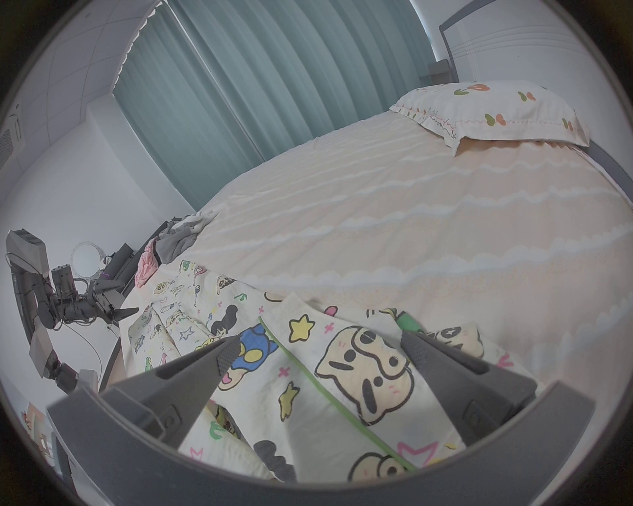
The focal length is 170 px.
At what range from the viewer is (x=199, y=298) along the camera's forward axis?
0.766 ft

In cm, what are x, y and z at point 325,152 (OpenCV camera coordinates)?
(3.5, -36.0, 55.3)

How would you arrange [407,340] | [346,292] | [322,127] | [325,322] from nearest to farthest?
[407,340]
[325,322]
[346,292]
[322,127]

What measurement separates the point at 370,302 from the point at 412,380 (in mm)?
65

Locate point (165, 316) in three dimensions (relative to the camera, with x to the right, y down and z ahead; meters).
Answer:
(-0.266, 0.112, 0.231)

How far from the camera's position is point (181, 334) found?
6.96 inches

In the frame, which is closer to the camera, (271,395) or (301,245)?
(271,395)

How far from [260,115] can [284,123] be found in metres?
0.229

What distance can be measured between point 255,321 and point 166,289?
35.3cm

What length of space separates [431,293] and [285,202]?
0.323m

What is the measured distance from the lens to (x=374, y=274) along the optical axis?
142 mm

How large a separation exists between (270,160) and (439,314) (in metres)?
1.345

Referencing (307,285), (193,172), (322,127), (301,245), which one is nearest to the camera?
(307,285)

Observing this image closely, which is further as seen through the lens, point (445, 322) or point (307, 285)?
point (307, 285)

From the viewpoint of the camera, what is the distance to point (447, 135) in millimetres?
218

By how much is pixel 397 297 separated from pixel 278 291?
118 mm

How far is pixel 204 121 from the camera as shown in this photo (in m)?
1.236

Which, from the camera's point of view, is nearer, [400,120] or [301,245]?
[301,245]

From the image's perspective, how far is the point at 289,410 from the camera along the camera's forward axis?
0.084 metres

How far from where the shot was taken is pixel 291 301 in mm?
144

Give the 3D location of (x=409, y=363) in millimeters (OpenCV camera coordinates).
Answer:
(49, 58, 74)

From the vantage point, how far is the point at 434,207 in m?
0.158

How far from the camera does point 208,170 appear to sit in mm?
1678
